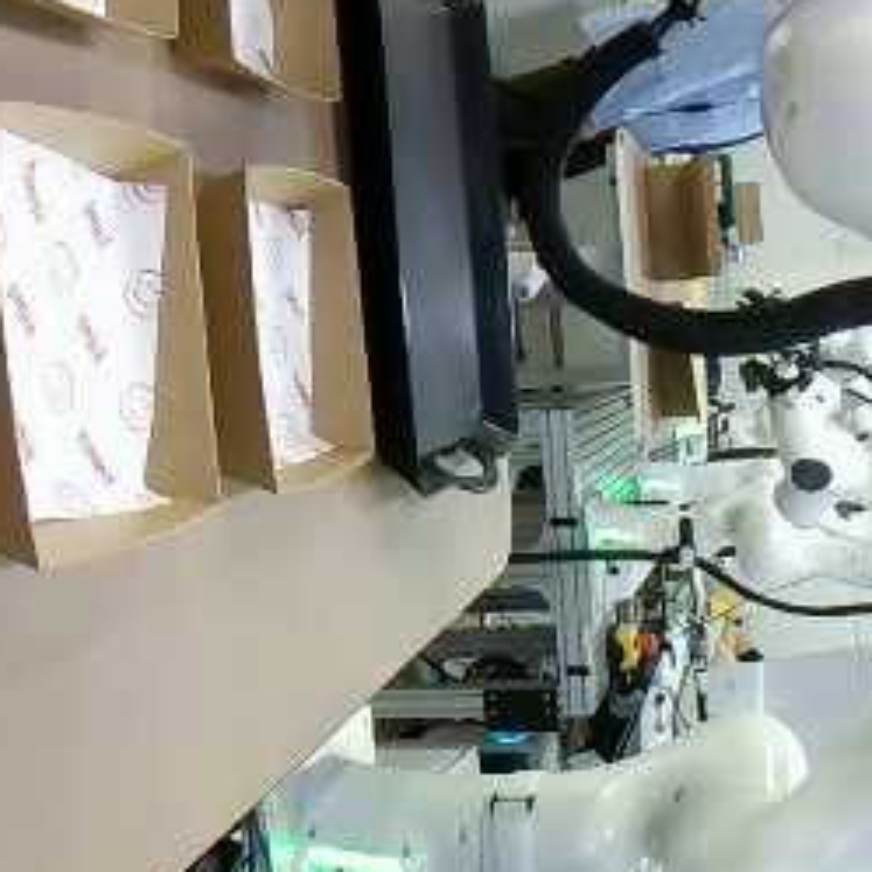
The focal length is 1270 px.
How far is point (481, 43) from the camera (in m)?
0.985
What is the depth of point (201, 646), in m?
0.549
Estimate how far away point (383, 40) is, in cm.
70.9
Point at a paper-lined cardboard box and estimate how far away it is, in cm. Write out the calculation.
Pixel: (292, 253)
Opposite edges: (271, 164), (300, 489)
Apparent span = sqrt((300 - 271)^2 + (489 - 164)^2) = 326 px
Actual span ≈ 16.0 cm
Depth = focal length * actual span / apparent span = 1270 * 16.0 / 326 = 62.3 cm
